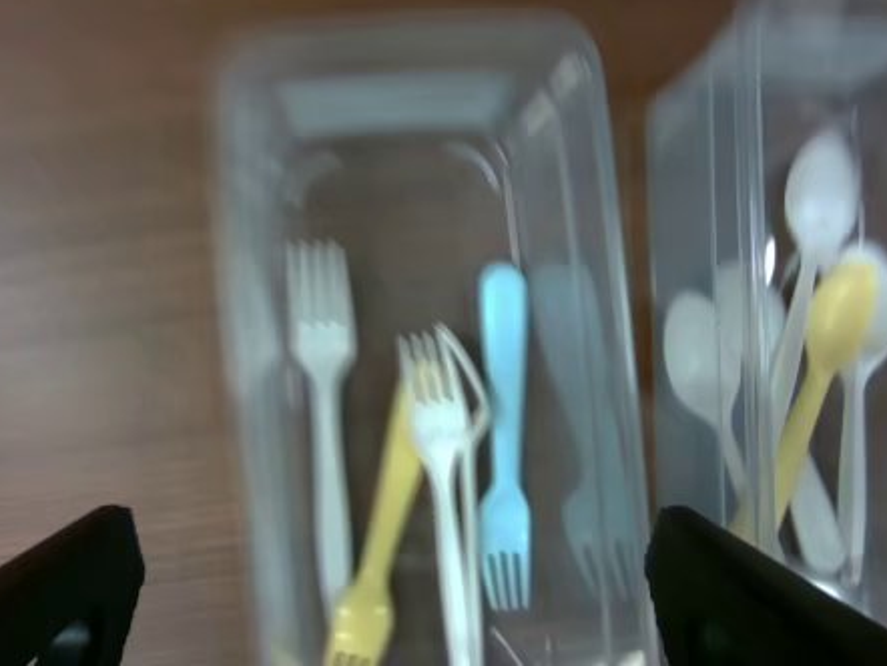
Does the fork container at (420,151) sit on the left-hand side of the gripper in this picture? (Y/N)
N
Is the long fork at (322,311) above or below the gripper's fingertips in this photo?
The long fork at (322,311) appears above the gripper's fingertips in the photo.
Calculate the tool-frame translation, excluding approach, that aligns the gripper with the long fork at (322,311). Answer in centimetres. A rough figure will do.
It's 4 centimetres left and 7 centimetres down.
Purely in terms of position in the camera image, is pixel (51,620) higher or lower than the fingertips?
In the camera image, pixel (51,620) appears lower than the fingertips.
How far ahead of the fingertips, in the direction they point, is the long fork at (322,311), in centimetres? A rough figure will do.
21 centimetres more.
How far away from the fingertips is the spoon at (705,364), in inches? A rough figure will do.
Approximately 10 inches.
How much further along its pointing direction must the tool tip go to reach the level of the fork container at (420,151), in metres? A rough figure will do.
0.25 metres from the fingertips.
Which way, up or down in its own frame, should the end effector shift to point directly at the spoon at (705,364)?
You'd move down.
